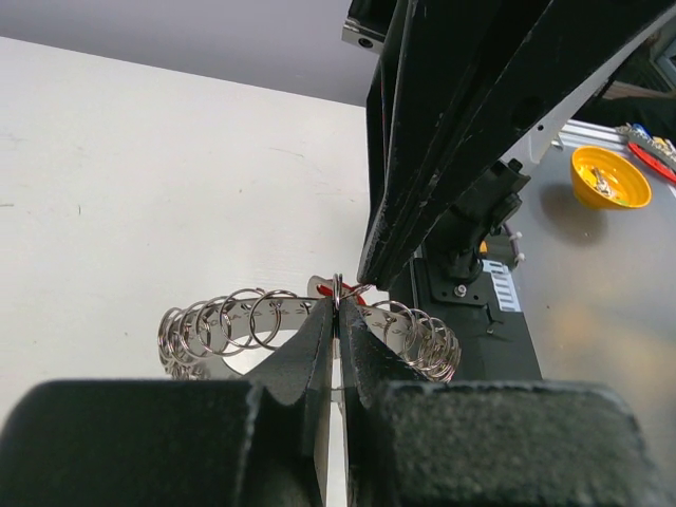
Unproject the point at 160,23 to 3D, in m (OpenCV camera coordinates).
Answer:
(-0.273, -0.356, 0.618)

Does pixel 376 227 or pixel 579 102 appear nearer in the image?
pixel 376 227

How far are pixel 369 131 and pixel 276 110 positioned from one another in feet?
1.603

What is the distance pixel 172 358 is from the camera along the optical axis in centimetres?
18.3

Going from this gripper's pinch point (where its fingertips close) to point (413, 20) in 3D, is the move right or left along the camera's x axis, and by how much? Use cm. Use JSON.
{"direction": "right", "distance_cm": 1.9}

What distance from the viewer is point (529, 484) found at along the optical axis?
0.029 meters

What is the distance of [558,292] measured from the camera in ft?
1.725

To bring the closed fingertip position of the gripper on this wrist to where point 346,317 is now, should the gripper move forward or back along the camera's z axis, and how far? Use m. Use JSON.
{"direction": "back", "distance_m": 0.027}

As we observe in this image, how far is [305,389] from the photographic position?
72 millimetres

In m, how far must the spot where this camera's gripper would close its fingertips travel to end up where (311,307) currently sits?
0.018

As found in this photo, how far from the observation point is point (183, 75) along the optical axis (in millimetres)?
616

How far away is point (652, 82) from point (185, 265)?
2.396 m

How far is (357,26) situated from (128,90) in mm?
532

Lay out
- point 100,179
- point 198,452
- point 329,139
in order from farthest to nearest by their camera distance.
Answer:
point 329,139 → point 100,179 → point 198,452

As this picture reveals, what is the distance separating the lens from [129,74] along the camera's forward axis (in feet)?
1.937

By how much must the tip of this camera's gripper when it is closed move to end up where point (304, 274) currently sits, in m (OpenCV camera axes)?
(-0.038, -0.002, 0.311)

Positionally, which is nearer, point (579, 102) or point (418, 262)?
point (579, 102)

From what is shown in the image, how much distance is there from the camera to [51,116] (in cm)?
51.1

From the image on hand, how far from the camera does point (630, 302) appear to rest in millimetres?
544

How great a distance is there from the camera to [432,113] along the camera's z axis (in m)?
0.115

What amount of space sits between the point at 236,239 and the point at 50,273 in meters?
0.182

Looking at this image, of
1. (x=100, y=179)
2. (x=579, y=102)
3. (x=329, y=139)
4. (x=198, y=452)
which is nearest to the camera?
(x=198, y=452)

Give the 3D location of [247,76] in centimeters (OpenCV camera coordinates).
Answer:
(-15.6, -30.7, 68.9)

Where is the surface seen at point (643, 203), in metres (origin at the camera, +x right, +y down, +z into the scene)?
(0.438, -0.082, 0.593)

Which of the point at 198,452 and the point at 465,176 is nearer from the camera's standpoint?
the point at 198,452

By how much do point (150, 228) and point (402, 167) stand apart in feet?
1.297

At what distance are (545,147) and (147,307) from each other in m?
0.410
